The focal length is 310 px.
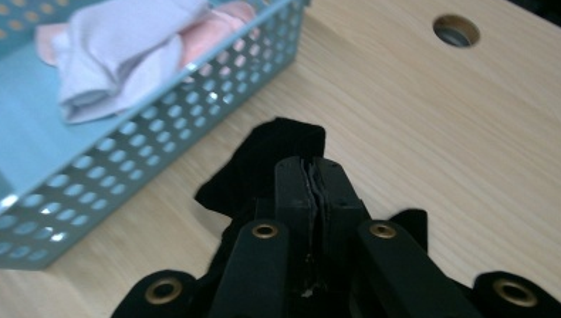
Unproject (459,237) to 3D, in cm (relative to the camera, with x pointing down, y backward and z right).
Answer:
(5.9, -23.1, 13.5)

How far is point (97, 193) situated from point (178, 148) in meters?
0.065

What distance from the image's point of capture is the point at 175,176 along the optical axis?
24.0 centimetres

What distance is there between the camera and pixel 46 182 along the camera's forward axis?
0.498 feet

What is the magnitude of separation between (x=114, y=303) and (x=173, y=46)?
20.5 cm

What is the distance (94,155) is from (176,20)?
0.160 meters

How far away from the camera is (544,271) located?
0.222 metres

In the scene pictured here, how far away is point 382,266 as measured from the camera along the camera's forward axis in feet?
0.197

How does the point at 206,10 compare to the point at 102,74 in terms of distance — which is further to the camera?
the point at 206,10

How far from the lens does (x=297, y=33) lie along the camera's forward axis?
0.263 metres

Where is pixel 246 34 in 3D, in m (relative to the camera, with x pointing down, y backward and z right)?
(-0.083, -0.206, -0.023)

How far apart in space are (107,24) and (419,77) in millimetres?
287

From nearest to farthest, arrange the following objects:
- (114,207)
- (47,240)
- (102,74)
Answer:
(47,240) < (114,207) < (102,74)

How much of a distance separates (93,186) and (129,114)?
5.5 centimetres

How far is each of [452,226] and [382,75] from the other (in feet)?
0.485

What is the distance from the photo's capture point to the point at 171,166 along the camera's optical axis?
24.3 cm

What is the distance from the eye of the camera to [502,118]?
0.280 m

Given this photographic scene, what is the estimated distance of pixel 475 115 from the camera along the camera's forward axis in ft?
0.919

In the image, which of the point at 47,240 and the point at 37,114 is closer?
the point at 47,240

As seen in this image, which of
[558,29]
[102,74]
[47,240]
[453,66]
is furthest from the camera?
[558,29]

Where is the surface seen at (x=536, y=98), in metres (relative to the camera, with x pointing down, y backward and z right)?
(-0.057, -0.292, 0.242)

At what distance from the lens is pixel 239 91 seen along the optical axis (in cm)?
25.2

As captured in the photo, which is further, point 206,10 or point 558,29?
point 558,29
